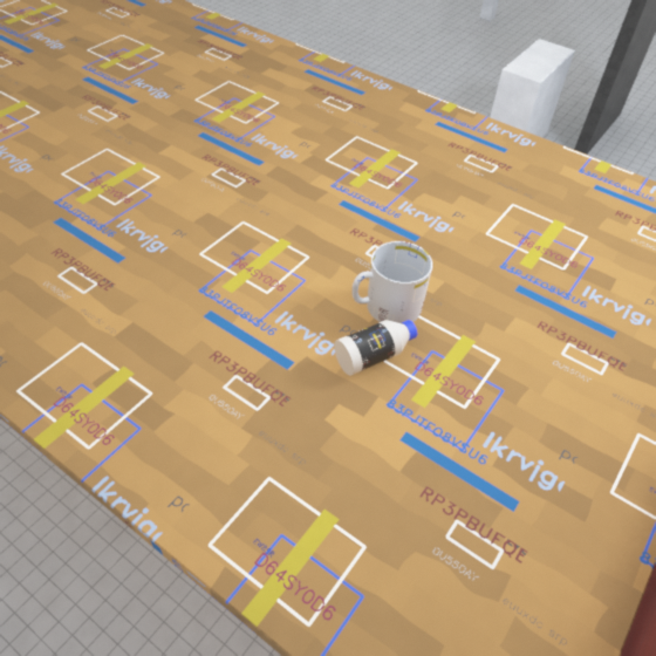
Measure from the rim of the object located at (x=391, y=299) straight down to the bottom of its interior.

9.5 cm

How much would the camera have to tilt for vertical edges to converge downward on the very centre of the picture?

41 degrees

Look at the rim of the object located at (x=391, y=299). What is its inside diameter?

9.1 cm

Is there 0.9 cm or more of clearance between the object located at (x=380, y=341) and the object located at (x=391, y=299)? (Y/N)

Y

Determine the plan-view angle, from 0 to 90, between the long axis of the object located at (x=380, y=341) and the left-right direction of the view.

30 degrees

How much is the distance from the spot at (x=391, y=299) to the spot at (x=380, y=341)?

8.2 cm

